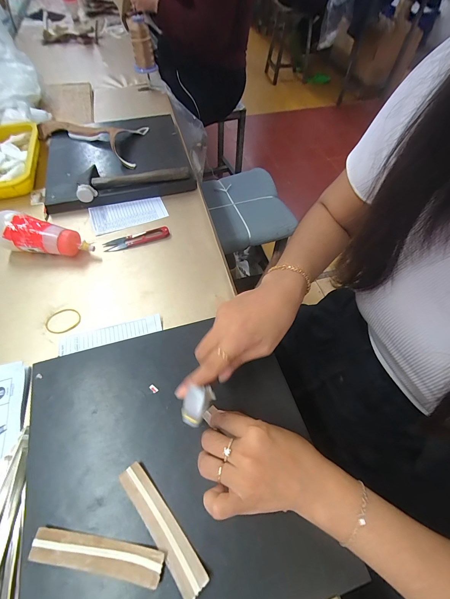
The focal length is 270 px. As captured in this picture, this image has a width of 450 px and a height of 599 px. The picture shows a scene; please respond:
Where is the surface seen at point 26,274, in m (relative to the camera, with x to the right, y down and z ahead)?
(-0.334, -0.041, 0.450)

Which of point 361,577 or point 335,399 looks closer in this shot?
point 361,577

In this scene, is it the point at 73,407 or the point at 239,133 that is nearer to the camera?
the point at 73,407

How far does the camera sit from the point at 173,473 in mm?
282

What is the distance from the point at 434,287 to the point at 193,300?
30.5 centimetres

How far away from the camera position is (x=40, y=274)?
44.8cm

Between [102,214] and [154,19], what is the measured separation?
86.5cm

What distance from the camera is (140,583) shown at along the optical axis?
23.6 cm

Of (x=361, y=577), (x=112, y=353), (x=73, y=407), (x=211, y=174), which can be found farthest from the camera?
(x=211, y=174)

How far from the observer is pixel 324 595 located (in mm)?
238

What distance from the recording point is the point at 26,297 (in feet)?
1.402

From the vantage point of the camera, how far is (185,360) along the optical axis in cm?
35.2

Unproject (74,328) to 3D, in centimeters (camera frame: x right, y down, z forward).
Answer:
(-22.3, 4.3, 39.5)

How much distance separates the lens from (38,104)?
726 millimetres

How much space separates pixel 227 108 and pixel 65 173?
0.915 metres

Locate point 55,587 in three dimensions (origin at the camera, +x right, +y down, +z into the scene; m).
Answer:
(-0.151, 0.255, 0.237)

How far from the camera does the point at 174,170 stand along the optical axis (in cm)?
53.6

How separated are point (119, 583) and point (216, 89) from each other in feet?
4.445

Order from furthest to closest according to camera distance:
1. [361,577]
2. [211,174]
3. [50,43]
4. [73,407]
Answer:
[211,174] > [50,43] > [73,407] > [361,577]

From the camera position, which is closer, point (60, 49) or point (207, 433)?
point (207, 433)

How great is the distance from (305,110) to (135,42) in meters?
2.020

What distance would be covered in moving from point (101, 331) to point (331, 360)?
1.150 ft

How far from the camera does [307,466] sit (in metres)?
0.239
